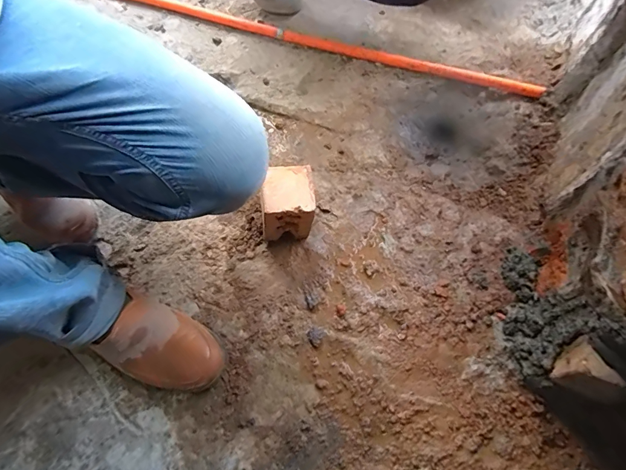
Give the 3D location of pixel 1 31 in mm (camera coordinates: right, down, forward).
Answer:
(-288, -188, 354)

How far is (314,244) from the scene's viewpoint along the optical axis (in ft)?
1.92

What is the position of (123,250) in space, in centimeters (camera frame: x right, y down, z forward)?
(-28.9, 2.3, 58.7)

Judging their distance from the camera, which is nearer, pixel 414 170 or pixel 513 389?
pixel 513 389

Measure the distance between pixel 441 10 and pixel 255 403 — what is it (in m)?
0.87

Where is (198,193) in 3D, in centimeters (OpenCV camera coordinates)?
(-11.3, -4.1, 37.7)

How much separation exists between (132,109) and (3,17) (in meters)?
0.16

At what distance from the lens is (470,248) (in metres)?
0.56

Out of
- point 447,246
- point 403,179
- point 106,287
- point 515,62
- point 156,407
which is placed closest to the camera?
point 106,287

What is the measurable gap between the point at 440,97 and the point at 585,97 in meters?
0.24

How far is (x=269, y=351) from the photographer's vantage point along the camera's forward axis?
525 mm

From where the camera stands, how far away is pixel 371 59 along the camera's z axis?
768 mm

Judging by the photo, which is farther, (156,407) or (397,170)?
(397,170)

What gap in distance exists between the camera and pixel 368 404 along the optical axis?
491 millimetres

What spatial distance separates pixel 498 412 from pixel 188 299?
437 mm

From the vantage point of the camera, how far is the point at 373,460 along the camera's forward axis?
0.47 m

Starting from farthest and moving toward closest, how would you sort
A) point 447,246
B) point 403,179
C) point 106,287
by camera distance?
point 403,179 → point 447,246 → point 106,287

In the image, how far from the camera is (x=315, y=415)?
0.49 m

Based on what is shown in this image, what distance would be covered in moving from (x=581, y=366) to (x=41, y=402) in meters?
0.65

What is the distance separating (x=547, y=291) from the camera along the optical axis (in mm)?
503

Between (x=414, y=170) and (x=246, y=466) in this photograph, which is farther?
(x=414, y=170)

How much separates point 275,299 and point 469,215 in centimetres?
32.7

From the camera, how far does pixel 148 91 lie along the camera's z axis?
354 mm
